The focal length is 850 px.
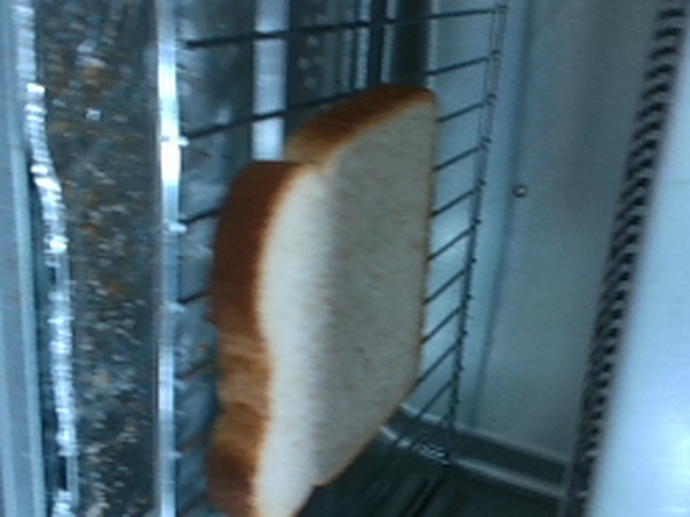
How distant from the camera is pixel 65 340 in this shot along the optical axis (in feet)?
0.70

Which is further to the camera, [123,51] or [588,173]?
[588,173]

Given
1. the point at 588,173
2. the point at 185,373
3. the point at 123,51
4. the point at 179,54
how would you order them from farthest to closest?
1. the point at 588,173
2. the point at 123,51
3. the point at 185,373
4. the point at 179,54

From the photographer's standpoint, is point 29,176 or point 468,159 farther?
point 468,159

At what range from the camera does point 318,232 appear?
0.20m

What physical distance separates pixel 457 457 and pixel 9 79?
0.964 ft

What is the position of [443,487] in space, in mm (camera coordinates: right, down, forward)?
(46, 107, 396)

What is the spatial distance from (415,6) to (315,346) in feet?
0.70

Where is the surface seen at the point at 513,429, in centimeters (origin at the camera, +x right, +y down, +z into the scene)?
(8.2, 8.4, 41.3)

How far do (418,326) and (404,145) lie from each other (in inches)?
2.74

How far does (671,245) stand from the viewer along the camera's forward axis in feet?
0.49

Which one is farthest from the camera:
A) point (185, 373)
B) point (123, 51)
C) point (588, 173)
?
point (588, 173)

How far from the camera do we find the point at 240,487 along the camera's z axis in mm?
200

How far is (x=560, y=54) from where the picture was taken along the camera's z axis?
36.5cm

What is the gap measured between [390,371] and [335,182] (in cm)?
8.3

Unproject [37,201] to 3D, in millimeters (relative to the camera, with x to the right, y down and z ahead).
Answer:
(-70, -13, 199)

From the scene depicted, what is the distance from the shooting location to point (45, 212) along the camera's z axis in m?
0.20

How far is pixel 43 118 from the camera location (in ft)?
0.65

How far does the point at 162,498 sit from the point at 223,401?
0.03 m

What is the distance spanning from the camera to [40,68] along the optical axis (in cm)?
19.3

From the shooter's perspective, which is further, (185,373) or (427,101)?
(427,101)

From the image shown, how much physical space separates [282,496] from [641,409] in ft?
0.30

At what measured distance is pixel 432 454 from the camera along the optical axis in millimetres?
416
